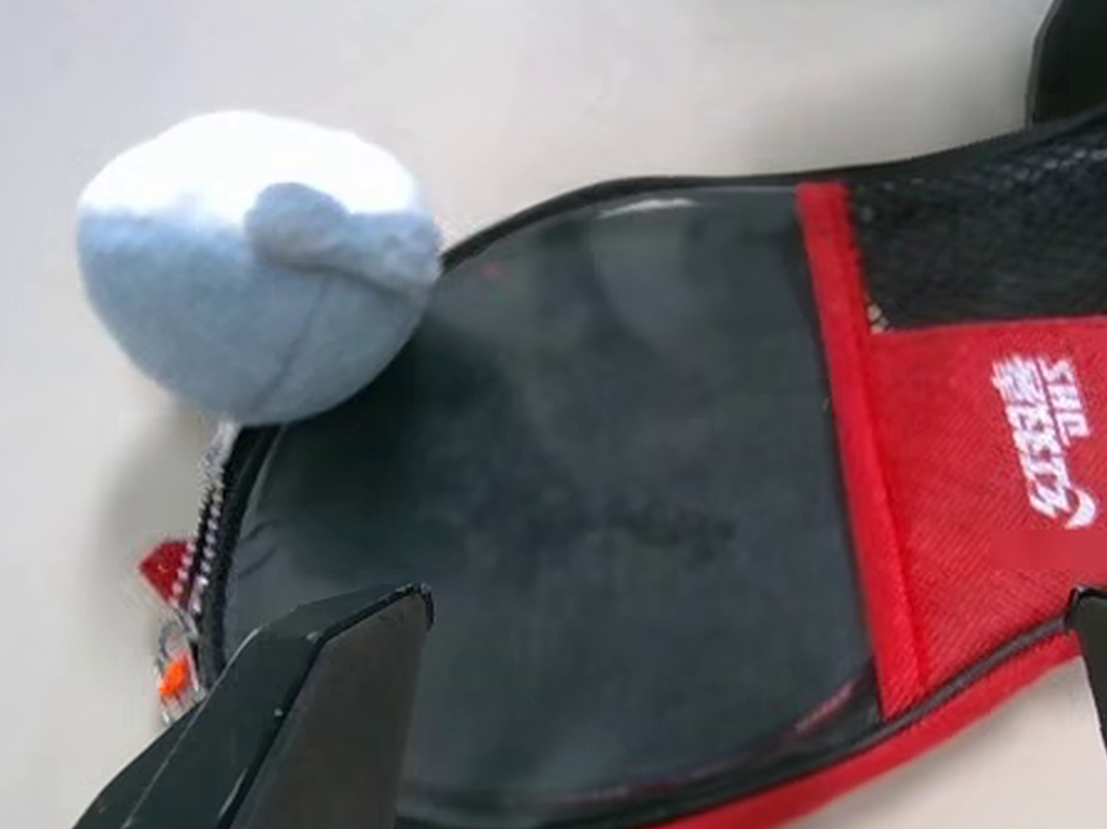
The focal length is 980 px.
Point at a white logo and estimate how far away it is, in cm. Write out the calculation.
Position in the image: (1046, 439)
Edge pixels: (1016, 450), (1085, 428)
Size in the image = √((1085 − 1016)² + (450 − 428)²) = 72 px
Physical size ≈ 1.4 cm
Depth = focal length × physical size ÷ size in the image = 980 × 1.4 ÷ 72 = 19.1 cm
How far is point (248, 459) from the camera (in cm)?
21.8
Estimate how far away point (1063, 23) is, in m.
0.23
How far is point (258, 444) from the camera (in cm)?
22.0
